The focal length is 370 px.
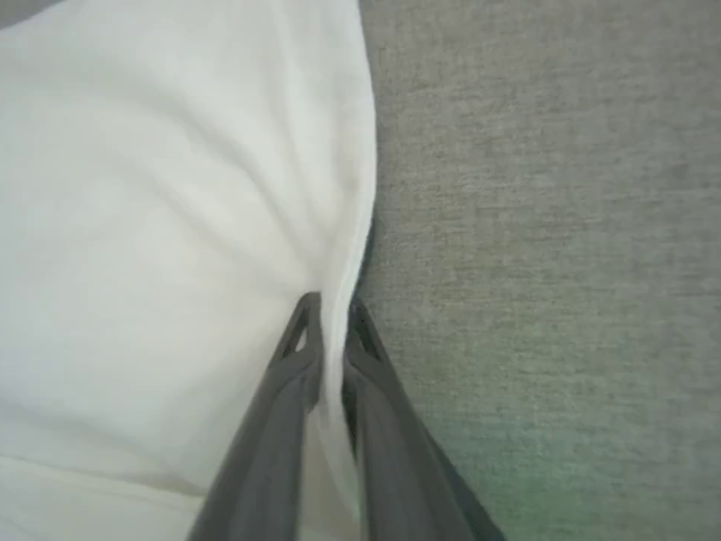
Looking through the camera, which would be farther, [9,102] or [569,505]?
[9,102]

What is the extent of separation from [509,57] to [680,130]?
4.2 cm

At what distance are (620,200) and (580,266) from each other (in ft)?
0.058

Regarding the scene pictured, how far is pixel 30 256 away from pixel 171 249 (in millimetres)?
59

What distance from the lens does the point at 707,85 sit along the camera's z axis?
3.52 inches

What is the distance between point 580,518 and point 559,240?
0.062 meters

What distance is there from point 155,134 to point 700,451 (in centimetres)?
16.3

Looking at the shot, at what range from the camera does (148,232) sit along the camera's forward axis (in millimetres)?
113

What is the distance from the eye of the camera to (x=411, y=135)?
10.0 centimetres

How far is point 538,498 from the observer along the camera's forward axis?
89 mm

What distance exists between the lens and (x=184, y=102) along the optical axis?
0.359 ft

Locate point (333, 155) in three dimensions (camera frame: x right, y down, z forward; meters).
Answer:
(-0.007, -0.031, 0.101)

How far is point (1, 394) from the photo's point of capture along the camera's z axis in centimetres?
11.5

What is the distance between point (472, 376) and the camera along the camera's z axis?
9.4cm

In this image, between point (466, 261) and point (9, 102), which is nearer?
point (466, 261)

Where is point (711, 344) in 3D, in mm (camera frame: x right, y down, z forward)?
(74, 16, 85)

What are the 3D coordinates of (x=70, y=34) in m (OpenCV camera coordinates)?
(-0.101, -0.083, 0.115)

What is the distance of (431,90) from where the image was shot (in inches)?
3.90

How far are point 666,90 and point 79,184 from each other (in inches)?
6.70

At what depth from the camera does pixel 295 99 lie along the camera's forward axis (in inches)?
4.05
